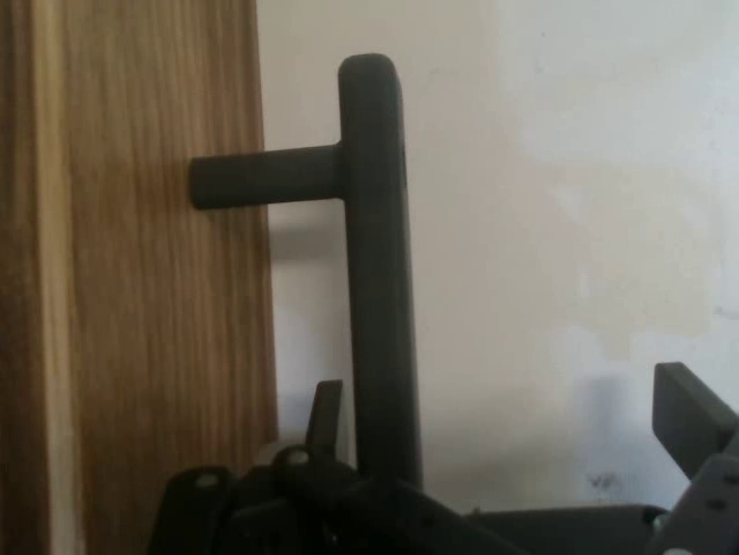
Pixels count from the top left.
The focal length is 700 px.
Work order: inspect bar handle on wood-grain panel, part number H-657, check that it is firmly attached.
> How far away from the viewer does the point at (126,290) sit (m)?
Somewhere near 0.15 meters.
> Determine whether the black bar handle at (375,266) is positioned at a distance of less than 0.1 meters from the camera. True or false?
false
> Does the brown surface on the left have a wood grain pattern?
Yes, the brown surface on the left shows a wood grain pattern.
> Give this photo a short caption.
Dark bar handle on wood
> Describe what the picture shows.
A dark bar handle sticks out from a brown wooden surface in front of a pale, patchy wall, with the black fingers of a gripper at the bottom.
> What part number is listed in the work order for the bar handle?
H-657
